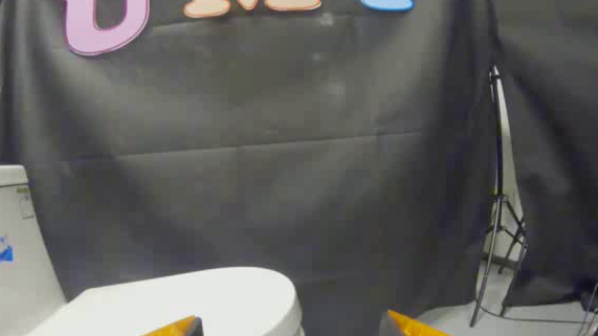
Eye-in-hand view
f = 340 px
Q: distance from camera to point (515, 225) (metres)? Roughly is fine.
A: Point (515, 225) sits about 1.08 metres away.
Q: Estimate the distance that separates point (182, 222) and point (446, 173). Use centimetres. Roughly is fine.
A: Just about 72 centimetres.
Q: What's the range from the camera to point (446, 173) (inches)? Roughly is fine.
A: It's roughly 35 inches from the lens.
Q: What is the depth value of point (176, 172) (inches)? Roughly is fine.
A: The depth is 33 inches.
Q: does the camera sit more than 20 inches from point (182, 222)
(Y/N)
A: Y.
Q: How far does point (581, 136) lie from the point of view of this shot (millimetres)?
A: About 764 millimetres from the camera.
